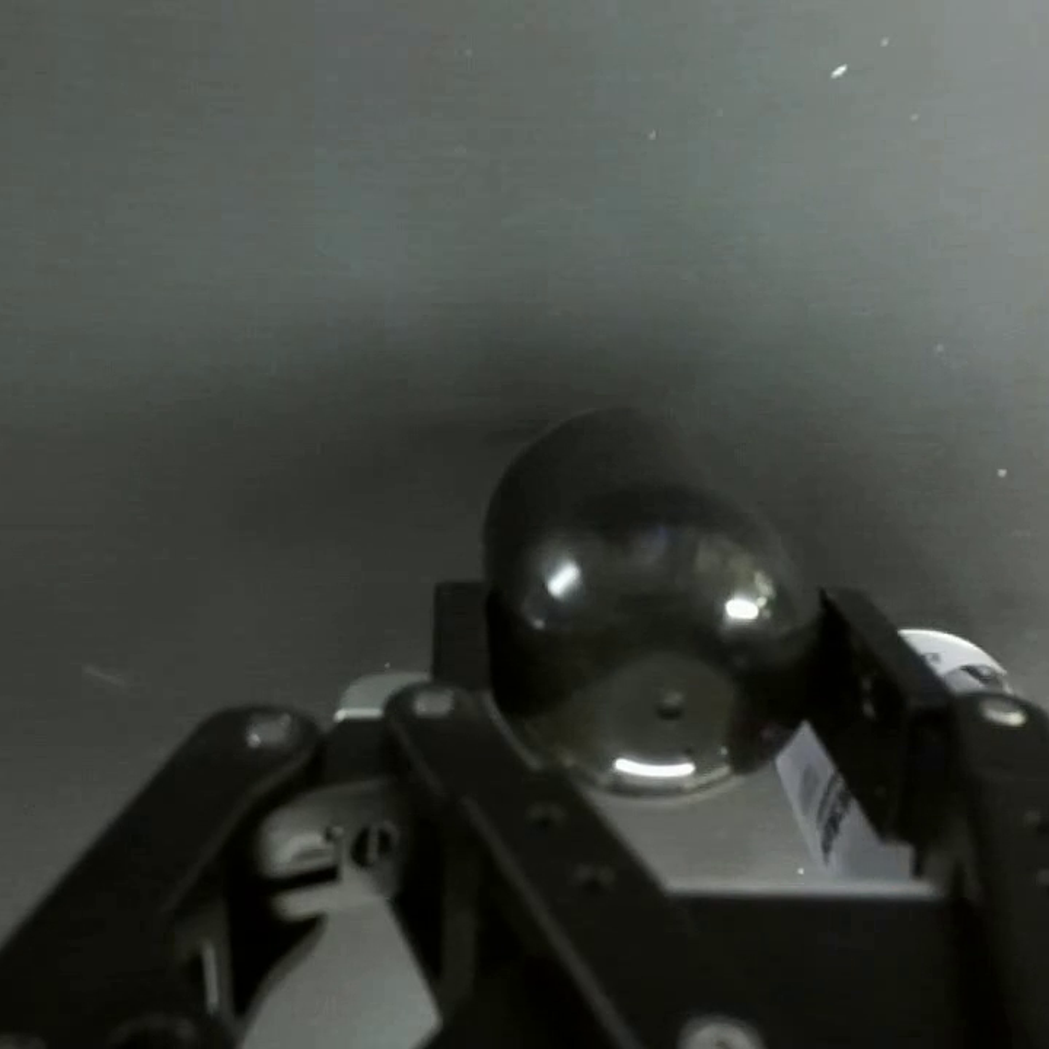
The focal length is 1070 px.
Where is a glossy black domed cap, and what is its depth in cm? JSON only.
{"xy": [651, 595], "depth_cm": 15.2}
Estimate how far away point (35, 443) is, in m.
0.221
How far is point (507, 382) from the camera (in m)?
0.212
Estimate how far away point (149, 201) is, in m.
0.201
